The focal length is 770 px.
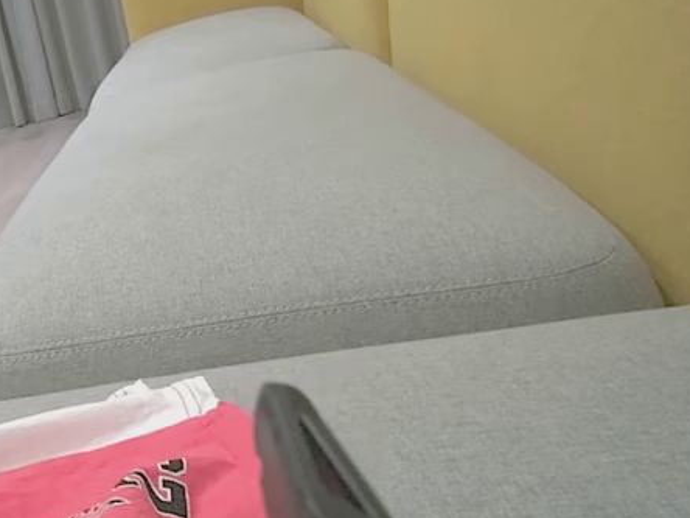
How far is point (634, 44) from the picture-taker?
0.672 meters

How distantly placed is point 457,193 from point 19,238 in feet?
1.315

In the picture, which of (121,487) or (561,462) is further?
(561,462)

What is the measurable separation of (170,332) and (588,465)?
320mm

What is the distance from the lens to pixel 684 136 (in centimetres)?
61.8

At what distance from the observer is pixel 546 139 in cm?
83.8

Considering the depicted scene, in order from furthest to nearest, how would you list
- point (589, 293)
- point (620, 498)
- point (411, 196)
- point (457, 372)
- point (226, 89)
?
1. point (226, 89)
2. point (411, 196)
3. point (589, 293)
4. point (457, 372)
5. point (620, 498)

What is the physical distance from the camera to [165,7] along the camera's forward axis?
266.4cm

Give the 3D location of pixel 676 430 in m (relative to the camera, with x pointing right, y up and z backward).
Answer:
(0.120, -0.066, -0.333)

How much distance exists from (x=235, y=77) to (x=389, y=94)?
1.135 feet

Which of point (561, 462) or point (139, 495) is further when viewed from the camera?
point (561, 462)

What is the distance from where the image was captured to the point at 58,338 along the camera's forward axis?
0.547 metres

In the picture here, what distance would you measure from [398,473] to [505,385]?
88 millimetres

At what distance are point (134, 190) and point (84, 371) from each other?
0.269m

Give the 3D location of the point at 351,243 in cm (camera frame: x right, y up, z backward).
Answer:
(0.3, 1.1, -60.8)

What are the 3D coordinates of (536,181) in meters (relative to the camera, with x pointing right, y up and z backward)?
(0.148, 0.061, -0.722)

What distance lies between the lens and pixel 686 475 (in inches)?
12.01

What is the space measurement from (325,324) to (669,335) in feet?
0.693

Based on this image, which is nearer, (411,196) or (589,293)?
(589,293)

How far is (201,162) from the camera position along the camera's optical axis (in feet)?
2.666

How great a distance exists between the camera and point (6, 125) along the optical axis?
348.4 cm

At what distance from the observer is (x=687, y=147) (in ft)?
2.035

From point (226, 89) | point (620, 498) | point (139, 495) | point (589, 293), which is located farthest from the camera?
point (226, 89)
